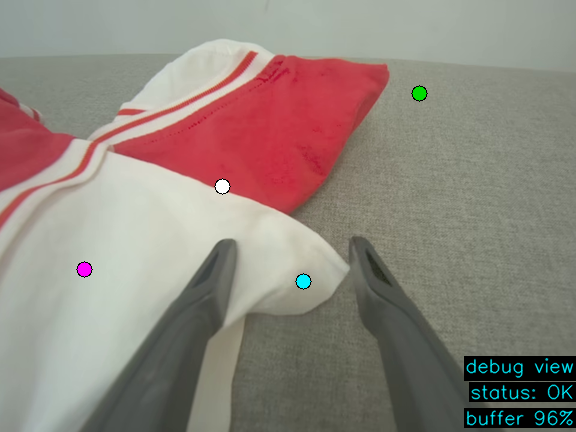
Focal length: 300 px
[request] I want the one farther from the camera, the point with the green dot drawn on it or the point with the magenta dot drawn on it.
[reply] The point with the green dot drawn on it is the more distant one.
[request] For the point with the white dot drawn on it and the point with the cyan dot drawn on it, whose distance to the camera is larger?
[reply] Probably the point with the white dot drawn on it.
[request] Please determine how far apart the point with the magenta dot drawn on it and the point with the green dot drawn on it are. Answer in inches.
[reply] Close to 9in.
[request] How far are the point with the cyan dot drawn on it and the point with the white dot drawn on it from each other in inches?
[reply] Approximately 2in.
